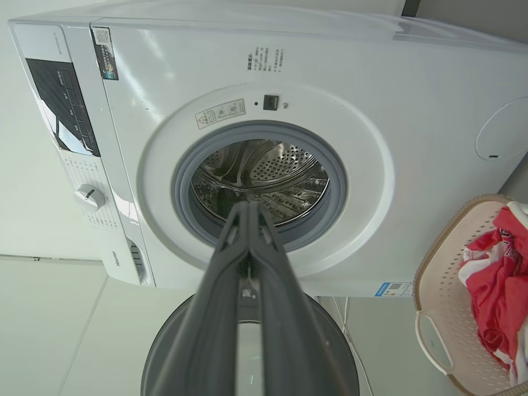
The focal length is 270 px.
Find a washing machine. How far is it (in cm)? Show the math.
Pixel: (348, 117)
Endpoints: (51, 138), (519, 161)
Size in pixels = √((519 - 51)² + (161 - 138)²) = 469 px
Real size ≈ 82.0 cm
Distance from the camera = focal length × real size / size in pixels = 270 × 82.0 / 469 = 47.2 cm
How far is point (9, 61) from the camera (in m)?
0.858
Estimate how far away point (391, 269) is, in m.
0.652
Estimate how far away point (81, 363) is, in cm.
113.4
